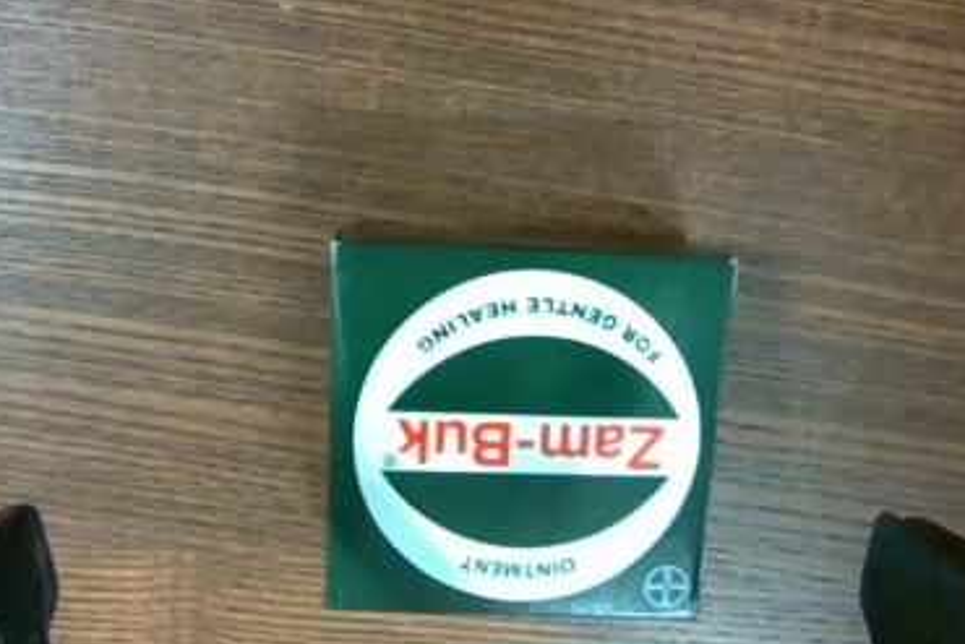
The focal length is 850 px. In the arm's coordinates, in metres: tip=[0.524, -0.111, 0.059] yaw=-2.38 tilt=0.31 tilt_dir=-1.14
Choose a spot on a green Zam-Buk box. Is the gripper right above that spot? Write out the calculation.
Green Zam-Buk box: at (530, 423)
Where the gripper would land: (454, 426)
Error right in the image: about 0.013 m
Error up in the image: about 0.000 m
Image right, in the arm's axes = (cos(yaw), sin(yaw)) = (cos(-2.38), sin(-2.38)) = (-0.724, -0.690)
Image up, in the arm's axes = (-sin(yaw), cos(yaw)) = (0.690, -0.724)
Move = error right * image right + error up * image up = 0.013 * (-0.724, -0.690) + 0.000 * (0.690, -0.724) = (-0.009, -0.009) m
New position = tip + move = (0.524, -0.111) + (-0.009, -0.009) = (0.515, -0.120) m
Length of the move = sqrt((-0.009)^2 + (-0.009)^2) = 0.013 m
Lined up (within 0.02 m)? 0.013 < 0.02, so yes
